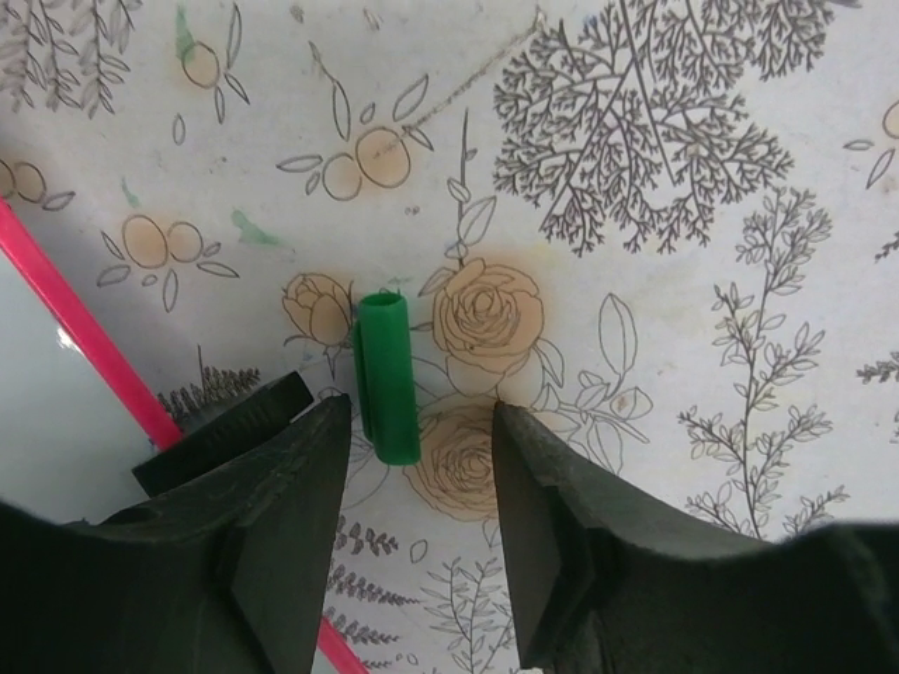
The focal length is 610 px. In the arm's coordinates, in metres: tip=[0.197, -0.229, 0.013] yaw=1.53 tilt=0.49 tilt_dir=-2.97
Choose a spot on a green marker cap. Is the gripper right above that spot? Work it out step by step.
Green marker cap: pixel (382, 319)
Spot straight below the gripper: (415, 419)
Gap right in the image ~ -0.007 m
Gap up in the image ~ 0.028 m
Image right, in the arm's axes = (cos(yaw), sin(yaw)) = (cos(1.53), sin(1.53)) = (0.041, 0.999)
Image up, in the arm's axes = (-sin(yaw), cos(yaw)) = (-0.999, 0.041)
Move = gap right * image right + gap up * image up = -0.007 * (0.041, 0.999) + 0.028 * (-0.999, 0.041) = (-0.028, -0.006) m
Goal = tip + move = (0.197, -0.229) + (-0.028, -0.006) = (0.169, -0.235) m
Length of the move = sqrt((-0.028)**2 + (-0.006)**2) = 0.029 m
Lined up (within 0.02 m)? 0.029 >= 0.02, so no
